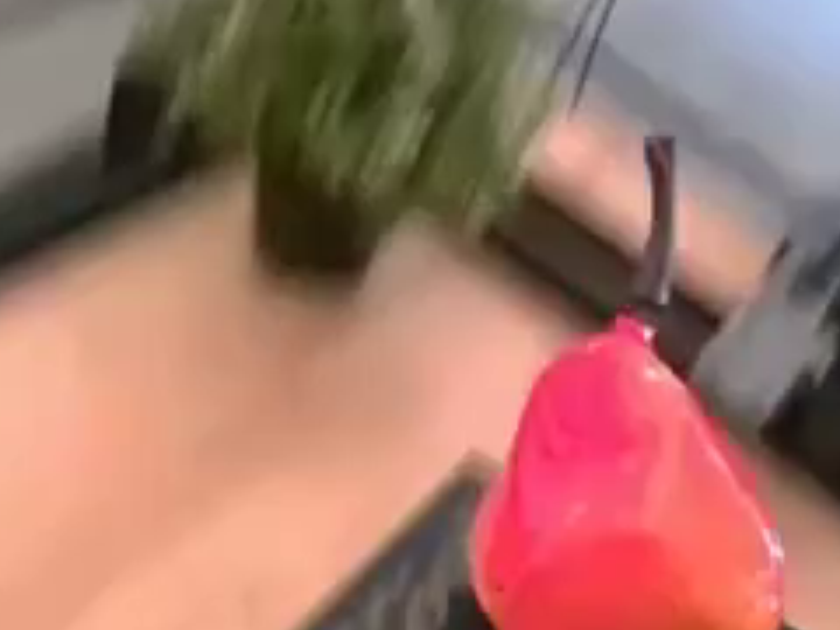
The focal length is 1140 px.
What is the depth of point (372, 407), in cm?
58.9
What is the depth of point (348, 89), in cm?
48.2
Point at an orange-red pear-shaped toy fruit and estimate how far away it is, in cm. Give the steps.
Position in the image: (624, 537)
Edge pixels: (484, 602), (765, 516)
Apparent size = sqrt((765 - 484)**2 + (602 - 516)**2) = 294 px
Actual size ~ 2.4 cm
Depth = focal length * actual size / apparent size = 1140 * 2.4 / 294 = 9.3 cm
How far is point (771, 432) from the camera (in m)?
0.644
